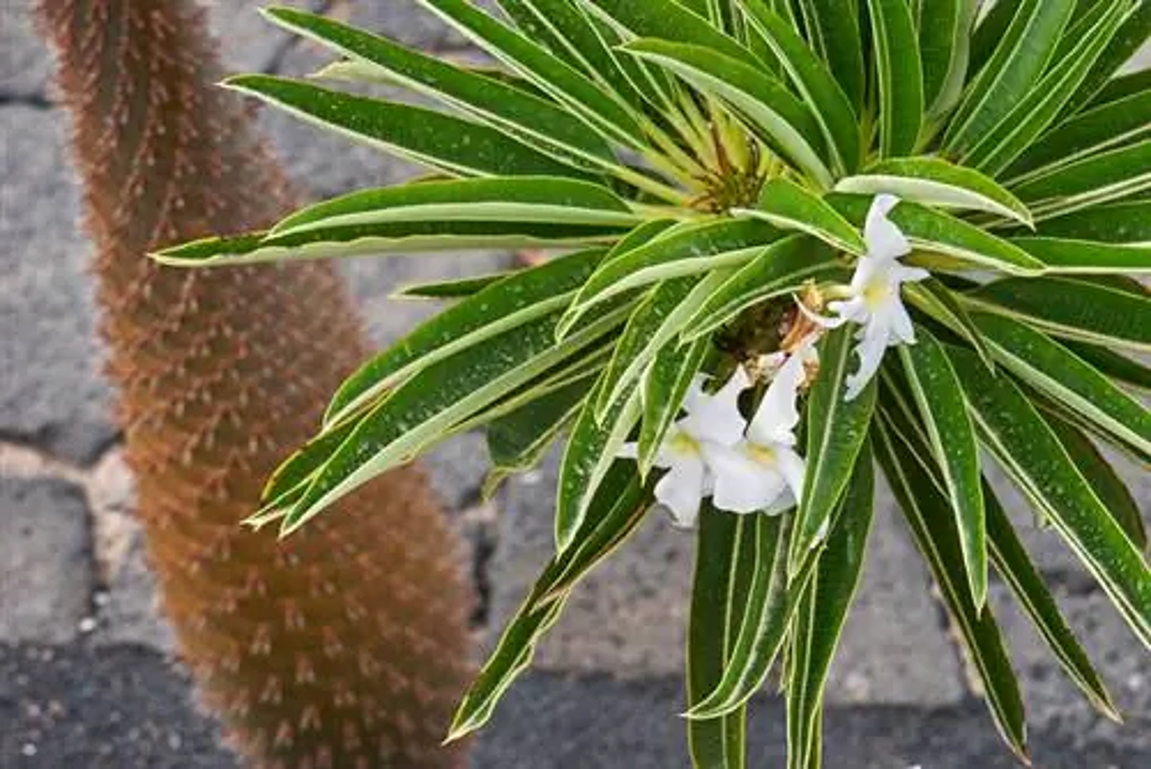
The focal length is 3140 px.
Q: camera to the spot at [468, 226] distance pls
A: I'd estimate 4.5 ft.
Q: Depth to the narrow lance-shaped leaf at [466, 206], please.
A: 4.4 ft.
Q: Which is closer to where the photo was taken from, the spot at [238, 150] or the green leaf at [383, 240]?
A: It looks like the green leaf at [383, 240] is nearer.
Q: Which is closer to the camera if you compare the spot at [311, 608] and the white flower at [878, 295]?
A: The white flower at [878, 295] is closest.
